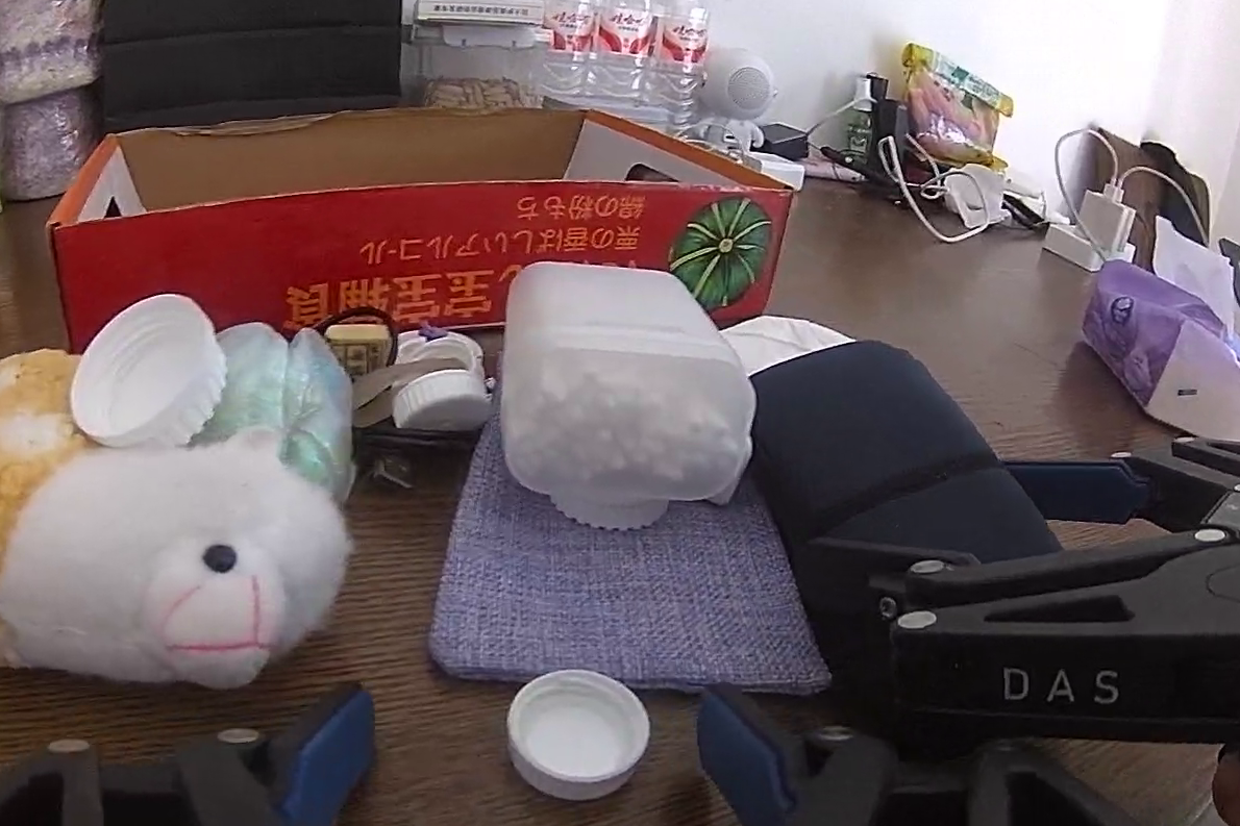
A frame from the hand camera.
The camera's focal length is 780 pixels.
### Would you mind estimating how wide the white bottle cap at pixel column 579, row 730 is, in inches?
Approximately 1.2in.

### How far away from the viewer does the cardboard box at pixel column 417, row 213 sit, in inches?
Approximately 10.9in.

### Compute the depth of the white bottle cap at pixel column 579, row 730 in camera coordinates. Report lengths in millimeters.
Approximately 161mm.

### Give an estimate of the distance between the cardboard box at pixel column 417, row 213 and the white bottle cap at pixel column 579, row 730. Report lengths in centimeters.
Approximately 20.3cm.

